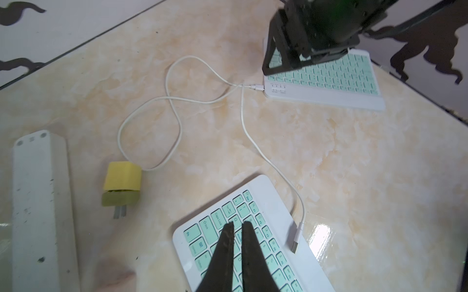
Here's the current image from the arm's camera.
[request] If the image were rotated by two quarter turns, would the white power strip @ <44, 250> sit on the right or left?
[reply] Right.
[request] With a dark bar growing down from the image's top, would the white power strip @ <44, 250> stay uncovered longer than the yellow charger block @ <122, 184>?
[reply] Yes.
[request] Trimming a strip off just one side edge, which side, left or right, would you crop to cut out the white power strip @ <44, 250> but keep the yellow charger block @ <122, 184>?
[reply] Left.
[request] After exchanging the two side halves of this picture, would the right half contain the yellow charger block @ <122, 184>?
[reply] Yes.
